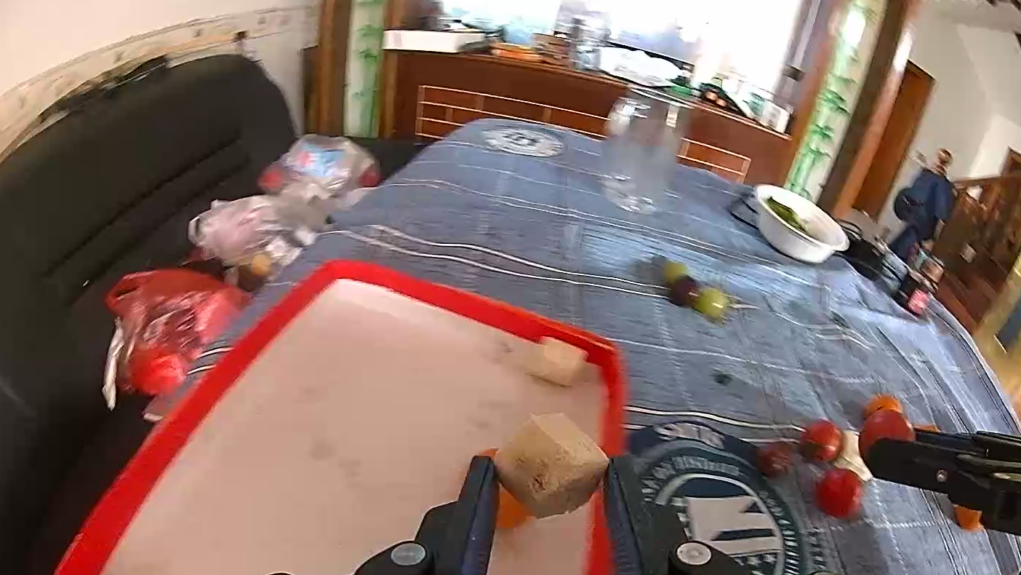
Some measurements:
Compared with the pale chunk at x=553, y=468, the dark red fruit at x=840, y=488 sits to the right in the photo.
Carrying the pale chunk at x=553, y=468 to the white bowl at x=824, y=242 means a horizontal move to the right in the frame.
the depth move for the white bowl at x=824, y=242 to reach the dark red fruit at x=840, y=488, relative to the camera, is closer
